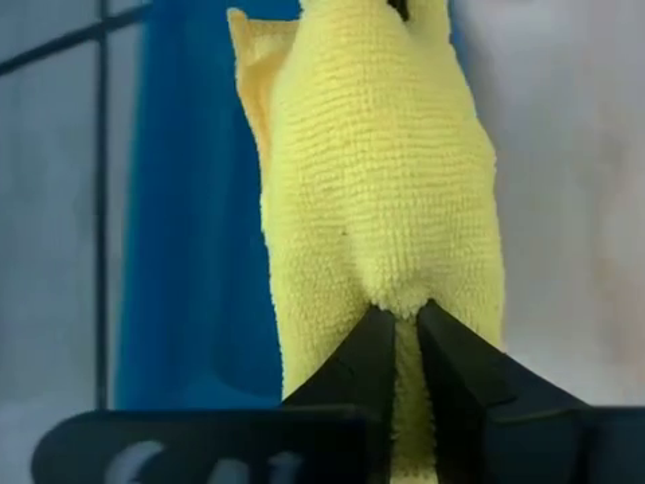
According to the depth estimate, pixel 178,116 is 29.5 cm from the camera.
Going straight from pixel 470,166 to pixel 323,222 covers 3.9 cm.
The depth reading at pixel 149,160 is 28.9 cm.
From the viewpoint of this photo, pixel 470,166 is 10.5 cm away.
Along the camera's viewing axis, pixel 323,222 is 10.5 cm out.
